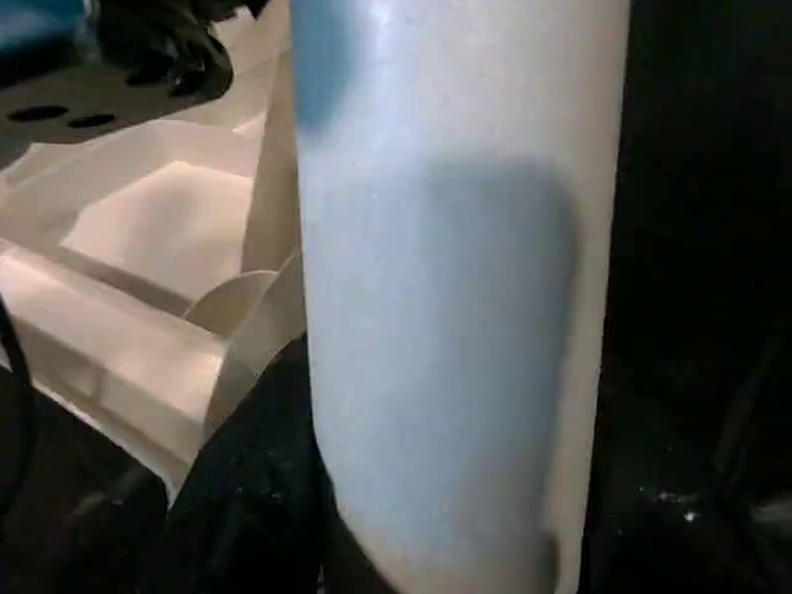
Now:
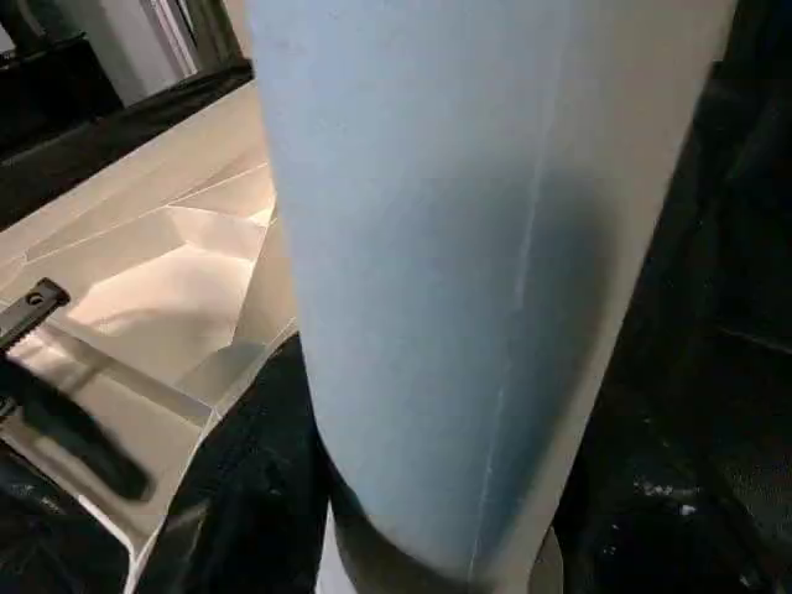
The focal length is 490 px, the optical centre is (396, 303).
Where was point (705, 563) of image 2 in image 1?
on the gripper
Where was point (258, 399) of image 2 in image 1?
on the gripper
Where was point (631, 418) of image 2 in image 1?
on the gripper
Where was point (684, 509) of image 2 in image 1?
on the gripper
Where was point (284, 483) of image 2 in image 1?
on the gripper
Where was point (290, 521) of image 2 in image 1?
on the gripper
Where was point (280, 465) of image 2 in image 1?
on the gripper
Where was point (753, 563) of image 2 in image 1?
on the gripper
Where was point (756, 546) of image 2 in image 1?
on the gripper
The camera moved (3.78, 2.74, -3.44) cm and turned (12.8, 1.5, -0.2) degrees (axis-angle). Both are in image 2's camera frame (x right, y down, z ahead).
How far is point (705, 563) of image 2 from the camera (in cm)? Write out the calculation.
Match in image 1: it moves with the camera, so can't triangulate
Depth ≈ 5.7 cm
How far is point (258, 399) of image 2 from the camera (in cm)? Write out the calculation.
Match in image 1: it moves with the camera, so can't triangulate
Depth ≈ 7.5 cm
